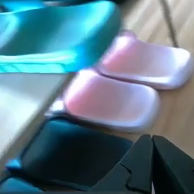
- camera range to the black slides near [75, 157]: 33.2 cm
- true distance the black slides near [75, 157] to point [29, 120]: 13.2 cm
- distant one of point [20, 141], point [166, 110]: point [166, 110]
